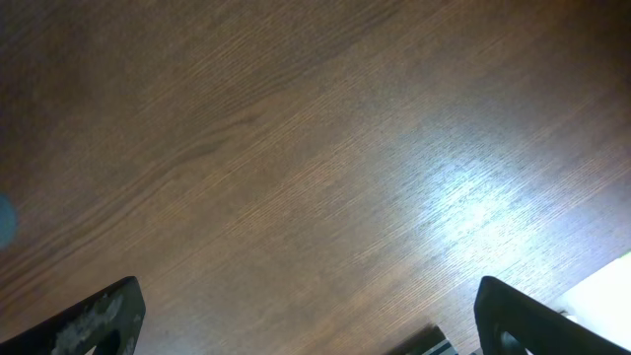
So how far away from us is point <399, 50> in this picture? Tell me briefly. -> In camera coordinates, point <399, 50> has a depth of 31.1cm.
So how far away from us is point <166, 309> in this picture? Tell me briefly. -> In camera coordinates, point <166, 309> has a depth of 35.0cm.
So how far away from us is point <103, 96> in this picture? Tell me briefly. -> In camera coordinates, point <103, 96> has a depth of 30.0cm.
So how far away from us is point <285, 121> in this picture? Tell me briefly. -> In camera coordinates, point <285, 121> has a depth of 31.8cm.
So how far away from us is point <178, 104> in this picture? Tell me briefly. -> In camera coordinates, point <178, 104> has a depth of 30.7cm.
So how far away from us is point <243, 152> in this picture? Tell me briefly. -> In camera coordinates, point <243, 152> has a depth of 32.1cm.
